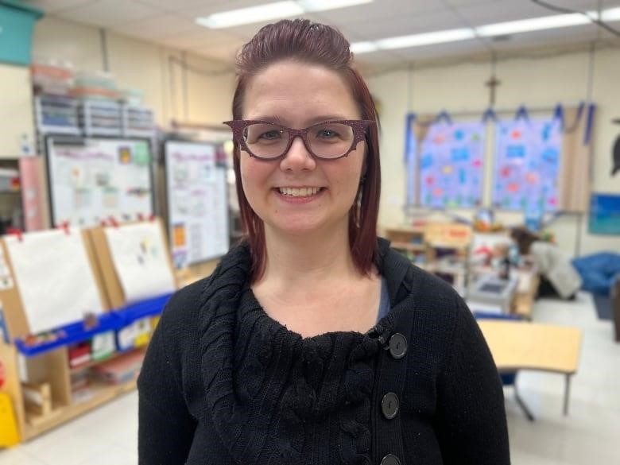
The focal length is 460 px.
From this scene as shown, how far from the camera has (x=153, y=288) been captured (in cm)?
319

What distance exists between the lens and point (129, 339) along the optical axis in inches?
121

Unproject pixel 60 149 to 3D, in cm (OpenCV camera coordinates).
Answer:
(-211, -70, 388)

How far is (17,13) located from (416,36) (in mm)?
3752

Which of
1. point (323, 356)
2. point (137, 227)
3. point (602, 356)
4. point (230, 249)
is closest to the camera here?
point (323, 356)

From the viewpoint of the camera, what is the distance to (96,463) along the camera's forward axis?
2.46 meters

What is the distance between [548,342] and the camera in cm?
280

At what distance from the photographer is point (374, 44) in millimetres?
5328

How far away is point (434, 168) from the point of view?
6.71 meters

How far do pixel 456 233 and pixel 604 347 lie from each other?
161cm

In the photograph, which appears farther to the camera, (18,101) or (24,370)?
(18,101)

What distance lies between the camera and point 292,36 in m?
0.80

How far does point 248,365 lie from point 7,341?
7.75ft

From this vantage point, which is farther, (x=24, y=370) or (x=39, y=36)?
(x=39, y=36)

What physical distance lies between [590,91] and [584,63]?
35 centimetres

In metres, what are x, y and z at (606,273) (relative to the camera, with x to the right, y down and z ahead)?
(3.58, 0.50, 5.58)

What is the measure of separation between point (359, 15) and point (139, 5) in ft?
6.26

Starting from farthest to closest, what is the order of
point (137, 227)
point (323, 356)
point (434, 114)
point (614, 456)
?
point (434, 114) > point (137, 227) > point (614, 456) > point (323, 356)

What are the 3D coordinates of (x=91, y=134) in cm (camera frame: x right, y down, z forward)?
(-196, -88, 413)

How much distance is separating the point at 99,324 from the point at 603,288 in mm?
5547

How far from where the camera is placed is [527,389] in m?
3.31

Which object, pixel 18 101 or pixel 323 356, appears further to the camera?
pixel 18 101

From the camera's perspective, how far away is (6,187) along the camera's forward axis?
12.1 feet
